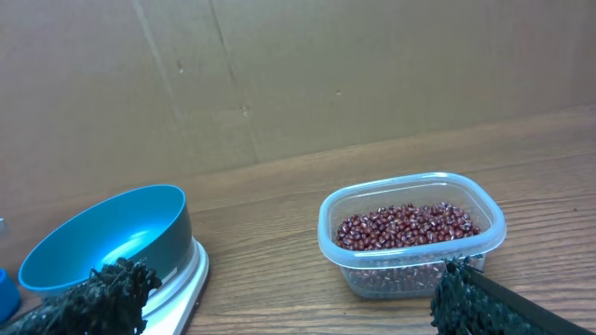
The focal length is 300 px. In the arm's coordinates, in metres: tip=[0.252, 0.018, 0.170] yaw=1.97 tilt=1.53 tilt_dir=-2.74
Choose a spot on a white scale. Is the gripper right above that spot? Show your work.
White scale: at (169, 308)
Going straight down, the gripper lands: below the picture
Error right in the picture ~ -0.170 m
Error up in the picture ~ 0.139 m
Picture right, in the arm's axes = (cos(yaw), sin(yaw)) = (cos(1.97), sin(1.97)) = (-0.389, 0.921)
Picture up, in the arm's axes = (-sin(yaw), cos(yaw)) = (-0.921, -0.389)
Move = error right * picture right + error up * picture up = -0.170 * (-0.389, 0.921) + 0.139 * (-0.921, -0.389) = (-0.062, -0.211) m
Target = tip + move = (0.252, 0.018) + (-0.062, -0.211) = (0.190, -0.193) m
Length of the move = sqrt((-0.062)**2 + (-0.211)**2) = 0.220 m
Lined up (within 0.02 m)? 0.220 >= 0.02, so no
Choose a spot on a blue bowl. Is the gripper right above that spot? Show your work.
Blue bowl: at (133, 227)
Going straight down, the gripper lands: below the picture
Error right in the picture ~ -0.251 m
Error up in the picture ~ 0.250 m
Picture right, in the arm's axes = (cos(yaw), sin(yaw)) = (cos(1.97), sin(1.97)) = (-0.389, 0.921)
Picture up, in the arm's axes = (-sin(yaw), cos(yaw)) = (-0.921, -0.389)
Move = error right * picture right + error up * picture up = -0.251 * (-0.389, 0.921) + 0.250 * (-0.921, -0.389) = (-0.133, -0.328) m
Target = tip + move = (0.252, 0.018) + (-0.133, -0.328) = (0.119, -0.310) m
Length of the move = sqrt((-0.133)**2 + (-0.328)**2) = 0.354 m
Lined up (within 0.02 m)? 0.354 >= 0.02, so no
